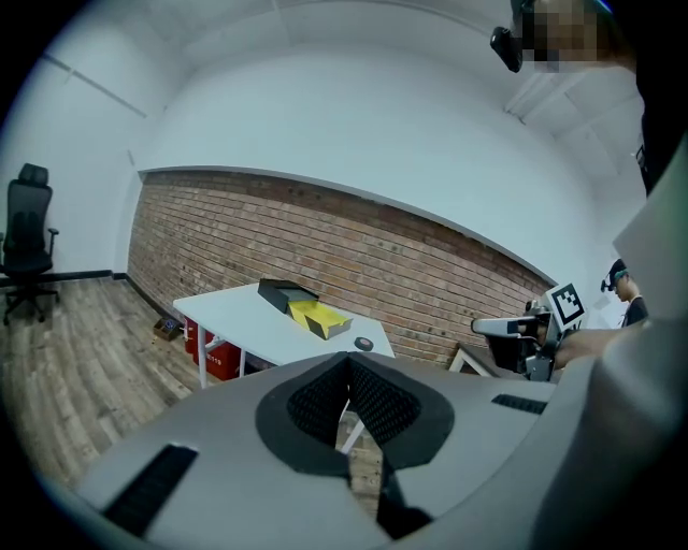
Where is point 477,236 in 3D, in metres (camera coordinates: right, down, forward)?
(0.797, -0.228, 0.805)

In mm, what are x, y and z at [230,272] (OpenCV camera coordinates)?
(-796, -16, 991)

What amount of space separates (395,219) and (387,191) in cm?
19.5

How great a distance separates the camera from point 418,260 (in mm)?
932

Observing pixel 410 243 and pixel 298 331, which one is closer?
pixel 298 331

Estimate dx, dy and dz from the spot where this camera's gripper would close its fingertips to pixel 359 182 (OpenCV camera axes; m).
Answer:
(0.067, -0.541, 0.673)

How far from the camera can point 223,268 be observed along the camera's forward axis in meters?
0.993

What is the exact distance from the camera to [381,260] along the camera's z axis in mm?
943

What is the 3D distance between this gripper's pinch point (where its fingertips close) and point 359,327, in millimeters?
706

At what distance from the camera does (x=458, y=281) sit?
925 millimetres

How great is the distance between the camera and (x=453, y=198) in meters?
0.761

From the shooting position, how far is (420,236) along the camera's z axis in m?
0.923

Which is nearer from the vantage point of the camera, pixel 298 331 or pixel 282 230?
pixel 298 331

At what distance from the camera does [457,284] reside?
0.926m

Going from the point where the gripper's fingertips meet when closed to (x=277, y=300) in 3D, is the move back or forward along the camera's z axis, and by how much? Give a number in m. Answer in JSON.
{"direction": "forward", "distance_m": 0.572}

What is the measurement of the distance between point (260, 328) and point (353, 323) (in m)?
0.453

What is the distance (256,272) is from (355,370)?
41.95 inches

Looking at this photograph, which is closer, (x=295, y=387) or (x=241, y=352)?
(x=295, y=387)

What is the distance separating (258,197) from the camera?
0.955 m

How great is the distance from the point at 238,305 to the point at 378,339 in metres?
0.610

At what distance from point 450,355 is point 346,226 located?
1.126 m

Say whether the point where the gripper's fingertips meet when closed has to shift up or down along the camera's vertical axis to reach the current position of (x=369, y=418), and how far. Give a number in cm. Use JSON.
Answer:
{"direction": "down", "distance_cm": 3.4}

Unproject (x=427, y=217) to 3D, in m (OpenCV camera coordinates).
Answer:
(0.472, -0.330, 0.848)

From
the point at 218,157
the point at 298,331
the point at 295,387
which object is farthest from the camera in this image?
the point at 218,157

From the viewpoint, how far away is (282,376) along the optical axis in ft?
0.242

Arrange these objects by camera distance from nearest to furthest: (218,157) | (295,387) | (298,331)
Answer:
(295,387)
(298,331)
(218,157)

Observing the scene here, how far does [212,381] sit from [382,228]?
151.5cm
